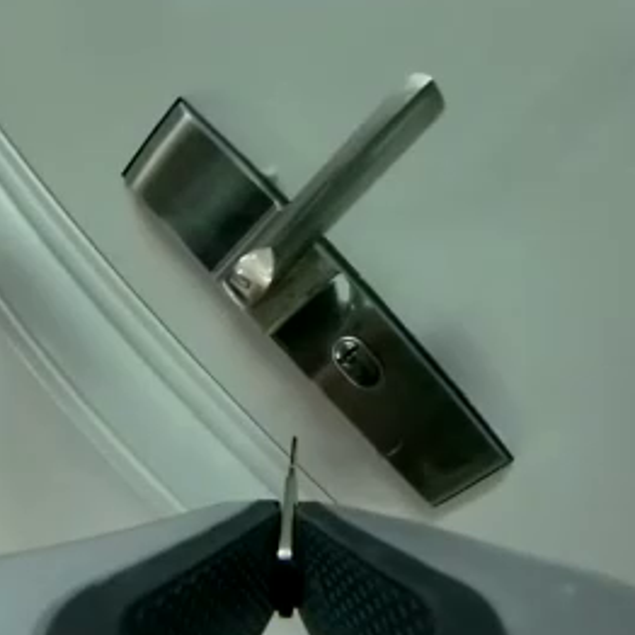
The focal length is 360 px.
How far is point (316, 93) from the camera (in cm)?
19.3
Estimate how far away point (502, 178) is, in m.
0.181
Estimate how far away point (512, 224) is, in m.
0.186
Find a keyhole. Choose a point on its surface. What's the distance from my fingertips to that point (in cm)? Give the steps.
Where the fingertips would meet: at (267, 487), depth ~ 10.7 cm
Keyhole: at (355, 359), depth ~ 22.0 cm
Ahead = object depth - fingertip depth = 22.0 - 10.7 = 11.3 cm
Right of the fingertips ~ 4.6 cm
Down from the fingertips ~ -2.6 cm
Total distance = sqrt(ahead**2 + right**2 + down**2) = sqrt(11.3**2 + 4.6**2 + (-2.6)**2) = 12.5 cm
